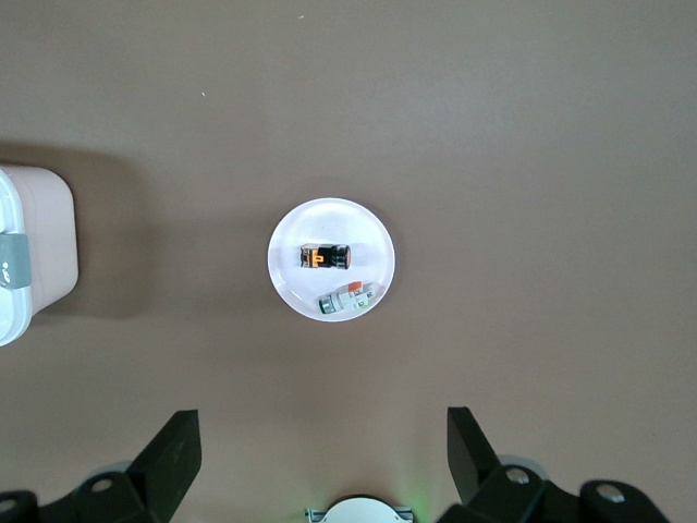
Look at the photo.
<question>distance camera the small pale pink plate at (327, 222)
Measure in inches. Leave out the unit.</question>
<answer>24.1</answer>
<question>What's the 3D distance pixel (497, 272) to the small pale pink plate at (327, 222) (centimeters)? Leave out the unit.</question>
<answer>26.1</answer>
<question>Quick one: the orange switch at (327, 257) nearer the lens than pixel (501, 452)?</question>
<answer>Yes</answer>
